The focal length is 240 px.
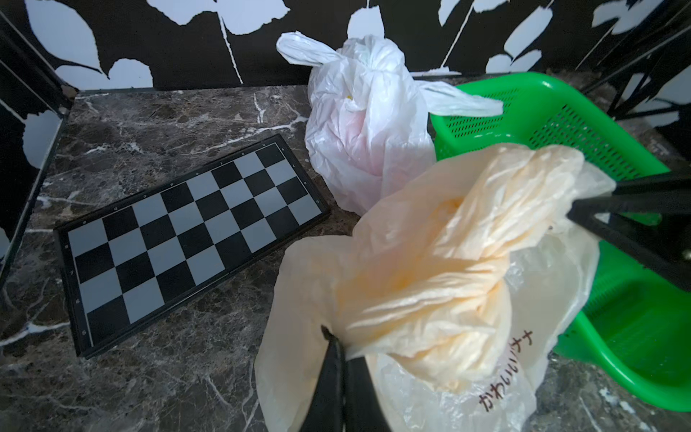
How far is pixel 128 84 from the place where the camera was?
0.432 metres

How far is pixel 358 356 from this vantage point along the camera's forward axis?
0.075 meters

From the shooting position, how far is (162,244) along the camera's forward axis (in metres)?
0.275

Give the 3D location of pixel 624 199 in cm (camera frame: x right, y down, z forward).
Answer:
(21.0, -0.7, 17.8)

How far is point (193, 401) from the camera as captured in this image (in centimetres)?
23.8

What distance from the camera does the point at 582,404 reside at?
0.272 metres

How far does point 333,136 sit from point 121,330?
299 mm

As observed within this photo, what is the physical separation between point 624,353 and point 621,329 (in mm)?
53

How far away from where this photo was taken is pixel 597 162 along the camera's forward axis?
1.196 feet

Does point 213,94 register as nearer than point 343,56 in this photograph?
No

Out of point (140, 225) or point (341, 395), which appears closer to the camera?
point (341, 395)

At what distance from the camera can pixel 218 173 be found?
32.4 cm

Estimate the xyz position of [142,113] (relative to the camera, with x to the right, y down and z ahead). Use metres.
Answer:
(-0.320, -0.146, 0.392)

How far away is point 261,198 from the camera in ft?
1.035

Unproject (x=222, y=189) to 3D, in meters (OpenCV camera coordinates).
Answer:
(-0.151, -0.024, 0.315)

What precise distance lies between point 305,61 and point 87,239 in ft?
1.078

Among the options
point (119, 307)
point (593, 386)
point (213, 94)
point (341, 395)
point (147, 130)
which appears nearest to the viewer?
point (341, 395)

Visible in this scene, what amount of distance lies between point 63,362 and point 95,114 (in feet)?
1.099

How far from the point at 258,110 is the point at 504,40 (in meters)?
0.535

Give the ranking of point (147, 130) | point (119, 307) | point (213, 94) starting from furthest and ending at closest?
point (213, 94) → point (147, 130) → point (119, 307)

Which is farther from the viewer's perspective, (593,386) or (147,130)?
(147,130)

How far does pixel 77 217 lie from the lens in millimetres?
307

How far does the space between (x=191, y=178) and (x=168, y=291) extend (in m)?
0.135
